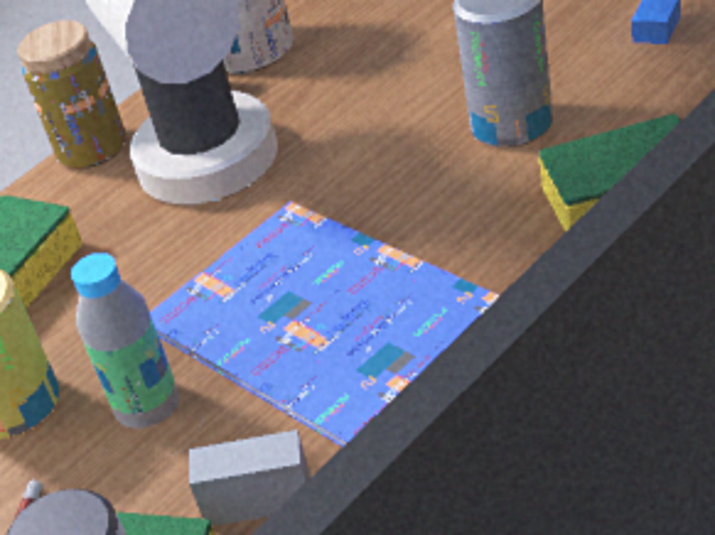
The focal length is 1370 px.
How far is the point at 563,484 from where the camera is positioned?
600mm

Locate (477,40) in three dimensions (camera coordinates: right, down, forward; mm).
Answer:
(89, -171, 1061)

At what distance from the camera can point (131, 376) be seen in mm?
919

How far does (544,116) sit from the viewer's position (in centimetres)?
111.3

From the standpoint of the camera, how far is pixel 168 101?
43.46 inches

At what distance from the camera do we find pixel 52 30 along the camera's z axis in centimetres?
117.3

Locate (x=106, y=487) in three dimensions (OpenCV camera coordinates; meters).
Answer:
(-0.171, 0.150, 0.913)

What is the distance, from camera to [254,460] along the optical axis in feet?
2.788

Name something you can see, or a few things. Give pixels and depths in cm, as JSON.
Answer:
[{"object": "block", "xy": [246, 477], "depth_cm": 84.5}, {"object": "sponge", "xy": [15, 244], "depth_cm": 107.8}, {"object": "bottle", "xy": [124, 344], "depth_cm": 90.1}]

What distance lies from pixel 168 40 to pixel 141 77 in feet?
0.215

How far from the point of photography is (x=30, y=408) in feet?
3.134

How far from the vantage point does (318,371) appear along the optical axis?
37.42 inches
